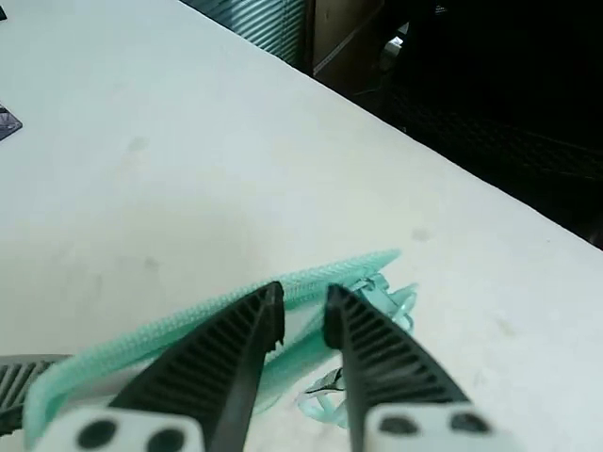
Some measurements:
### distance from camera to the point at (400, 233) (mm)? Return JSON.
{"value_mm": 423}

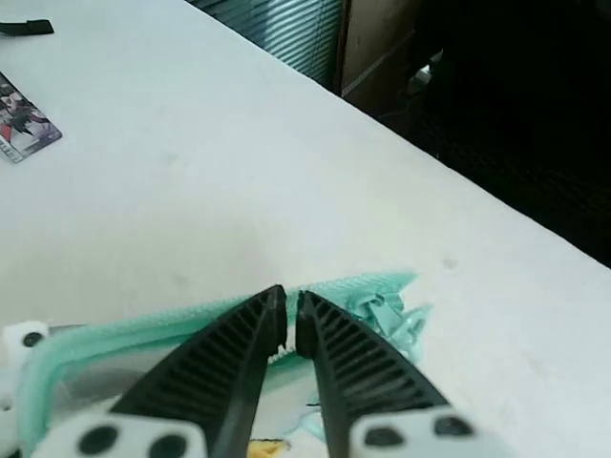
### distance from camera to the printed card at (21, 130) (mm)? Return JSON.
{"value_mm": 402}

